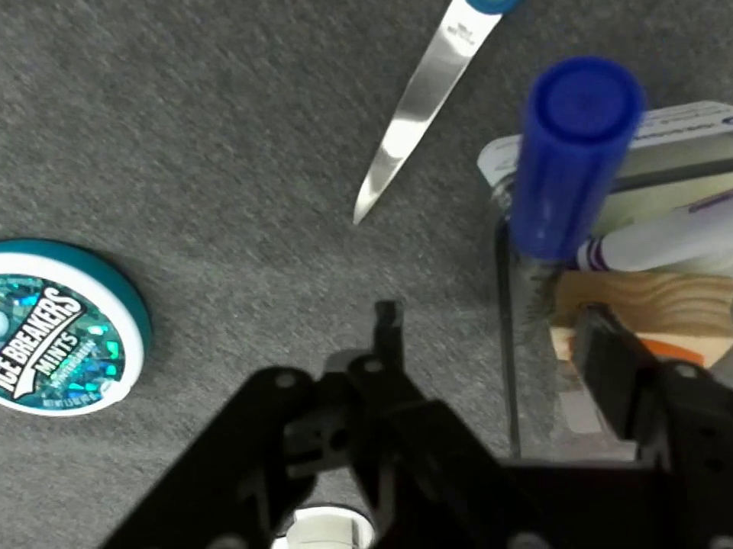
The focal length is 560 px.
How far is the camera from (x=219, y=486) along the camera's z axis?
8.7 cm

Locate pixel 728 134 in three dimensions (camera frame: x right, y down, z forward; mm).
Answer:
(105, -41, 157)

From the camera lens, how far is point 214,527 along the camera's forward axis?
0.080 meters

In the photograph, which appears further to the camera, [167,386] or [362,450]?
[167,386]

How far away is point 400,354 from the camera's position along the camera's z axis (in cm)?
13.5

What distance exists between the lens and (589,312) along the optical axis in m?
0.157

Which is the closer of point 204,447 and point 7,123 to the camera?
point 204,447

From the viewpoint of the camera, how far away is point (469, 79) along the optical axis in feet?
0.643

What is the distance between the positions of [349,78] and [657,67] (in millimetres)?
109

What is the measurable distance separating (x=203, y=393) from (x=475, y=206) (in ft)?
0.505

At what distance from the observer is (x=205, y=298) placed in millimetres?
241

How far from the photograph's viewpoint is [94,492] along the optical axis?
30.2cm

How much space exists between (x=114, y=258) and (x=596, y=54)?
0.198m

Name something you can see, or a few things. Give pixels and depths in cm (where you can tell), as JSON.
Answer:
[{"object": "wooden block", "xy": [645, 297], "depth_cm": 16.1}, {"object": "blue marker", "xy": [578, 160]}]

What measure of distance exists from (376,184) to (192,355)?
117 mm

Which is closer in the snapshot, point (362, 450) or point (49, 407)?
point (362, 450)

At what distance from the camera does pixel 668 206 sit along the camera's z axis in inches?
6.01

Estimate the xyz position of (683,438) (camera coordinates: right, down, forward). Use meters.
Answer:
(0.053, 0.027, 0.091)
